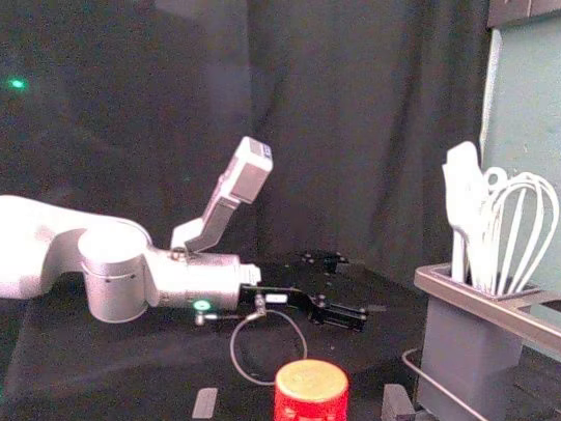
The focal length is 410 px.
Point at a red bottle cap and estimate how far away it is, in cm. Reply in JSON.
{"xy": [311, 403], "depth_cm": 15.0}
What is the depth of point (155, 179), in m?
0.766
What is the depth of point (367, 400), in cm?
41.9
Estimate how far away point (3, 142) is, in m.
0.677
